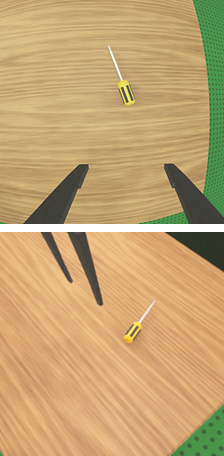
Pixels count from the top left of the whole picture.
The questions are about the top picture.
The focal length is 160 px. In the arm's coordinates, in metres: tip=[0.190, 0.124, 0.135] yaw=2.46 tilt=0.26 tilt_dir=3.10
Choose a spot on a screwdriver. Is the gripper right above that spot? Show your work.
Screwdriver: pixel (123, 85)
Where the gripper would land: (109, 137)
Offset right in the picture ≈ 0.021 m
Offset up in the picture ≈ 0.083 m
Picture right, in the arm's axes = (cos(yaw), sin(yaw)) = (cos(2.46), sin(2.46)) = (-0.777, 0.630)
Picture up, in the arm's axes = (-sin(yaw), cos(yaw)) = (-0.630, -0.777)
Move = offset right · picture right + offset up · picture up = 0.021 · (-0.777, 0.630) + 0.083 · (-0.630, -0.777) = (-0.069, -0.051) m
Goal = tip + move = (0.190, 0.124) + (-0.069, -0.051) = (0.121, 0.073) m
Length of the move = √((-0.069)² + (-0.051)²) = 0.086 m
Lined up (within 0.02 m)? 0.086 ≥ 0.02, so no
